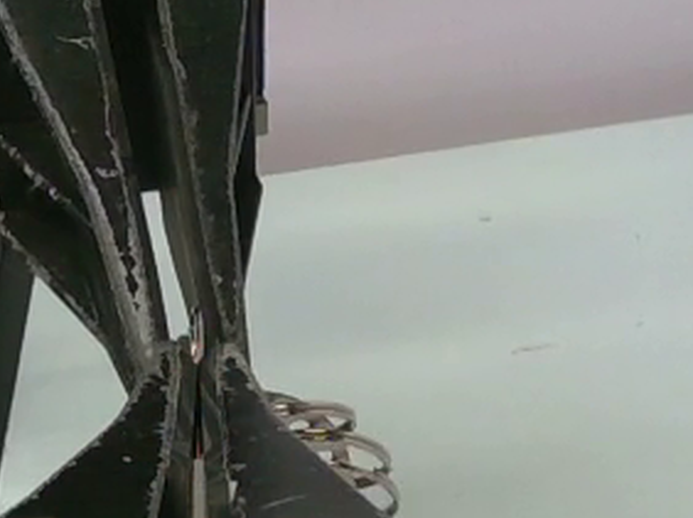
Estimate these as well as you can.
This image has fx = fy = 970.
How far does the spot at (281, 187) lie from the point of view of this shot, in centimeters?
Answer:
75 centimeters
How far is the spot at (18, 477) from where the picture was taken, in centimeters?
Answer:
52 centimeters
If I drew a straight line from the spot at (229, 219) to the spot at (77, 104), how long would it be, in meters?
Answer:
0.03 meters
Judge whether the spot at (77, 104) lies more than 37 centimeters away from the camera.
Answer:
No
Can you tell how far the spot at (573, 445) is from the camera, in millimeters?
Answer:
521 millimeters
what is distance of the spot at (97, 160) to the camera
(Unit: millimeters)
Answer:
160 millimeters
